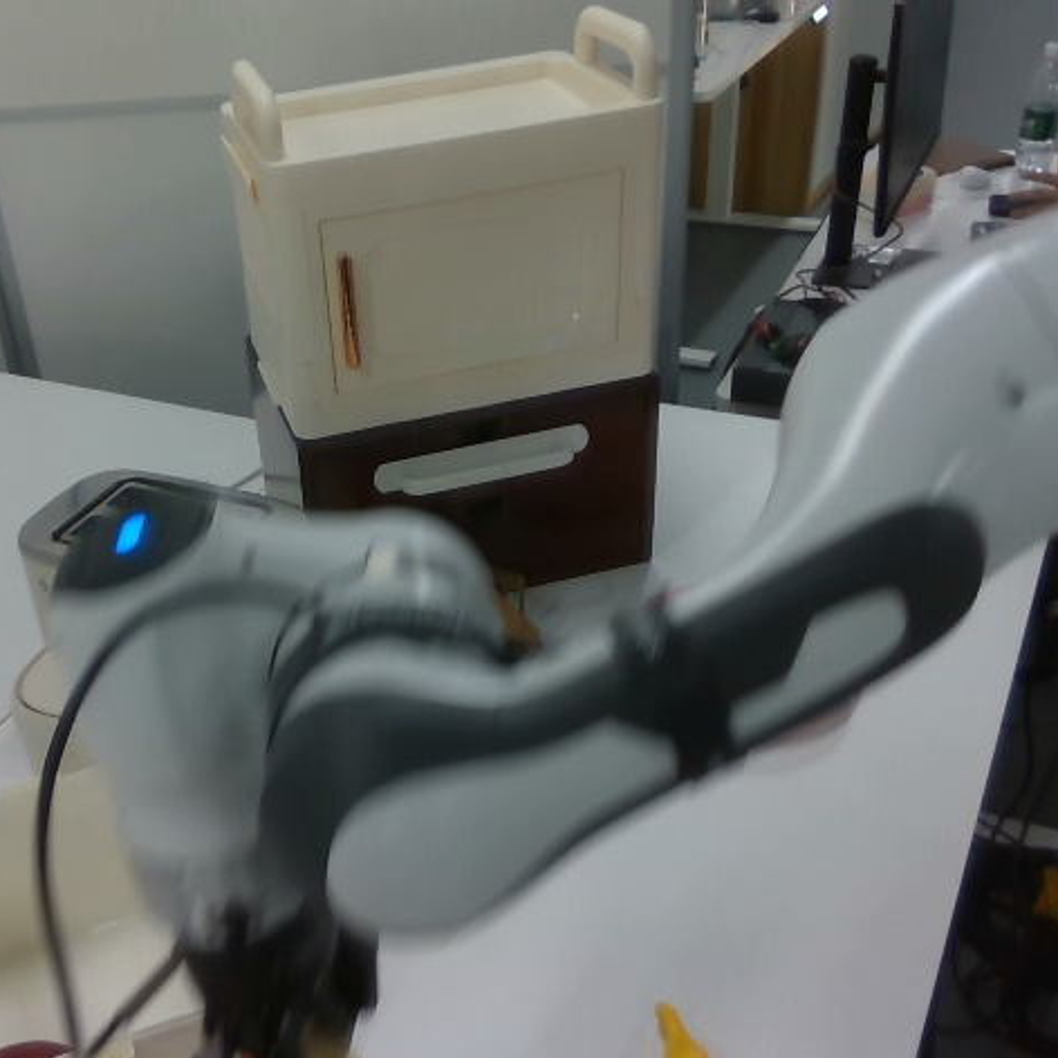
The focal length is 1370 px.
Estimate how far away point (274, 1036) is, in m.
0.644
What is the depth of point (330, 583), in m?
0.525
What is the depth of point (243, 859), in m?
0.559
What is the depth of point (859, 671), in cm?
45.5
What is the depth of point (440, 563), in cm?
53.3
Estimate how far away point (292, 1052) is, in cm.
65.0
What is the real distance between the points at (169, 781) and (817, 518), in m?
0.260
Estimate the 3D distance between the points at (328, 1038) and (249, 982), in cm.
10.1
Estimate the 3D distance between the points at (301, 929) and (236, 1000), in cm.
4.7
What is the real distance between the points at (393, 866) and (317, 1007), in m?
0.255
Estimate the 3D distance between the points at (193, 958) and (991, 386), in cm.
40.2
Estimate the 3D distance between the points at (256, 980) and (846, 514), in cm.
32.8
